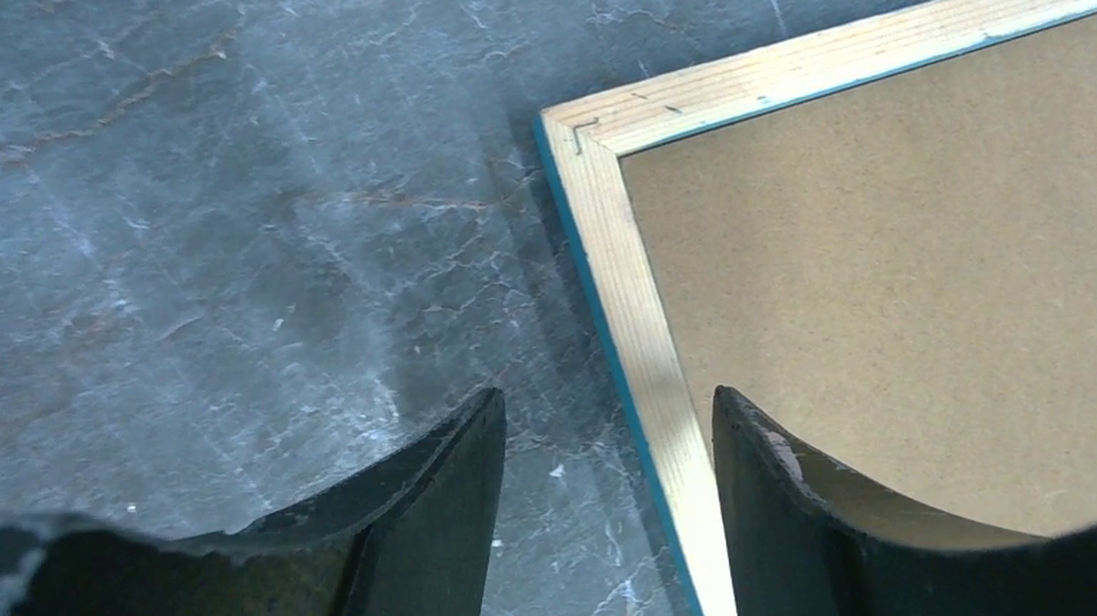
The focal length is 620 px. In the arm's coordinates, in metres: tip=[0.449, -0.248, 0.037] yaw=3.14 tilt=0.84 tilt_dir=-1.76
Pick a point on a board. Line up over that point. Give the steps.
Board: at (927, 268)
Going straight down, the gripper lands at: (590, 388)
Gap right in the picture ≈ 0.099 m
Gap up in the picture ≈ 0.033 m
Picture right, in the arm's axes = (cos(yaw), sin(yaw)) = (cos(3.14), sin(3.14)) = (-1.000, 0.002)
Picture up, in the arm's axes = (-sin(yaw), cos(yaw)) = (-0.002, -1.000)
Move = gap right · picture right + gap up · picture up = 0.099 · (-1.000, 0.002) + 0.033 · (-0.002, -1.000) = (-0.099, -0.033) m
Goal = tip + move = (0.449, -0.248) + (-0.099, -0.033) = (0.350, -0.281) m
Distance to move = √((-0.099)² + (-0.033)²) = 0.104 m
Lined up already (within 0.02 m)? 0.104 ≥ 0.02, so no
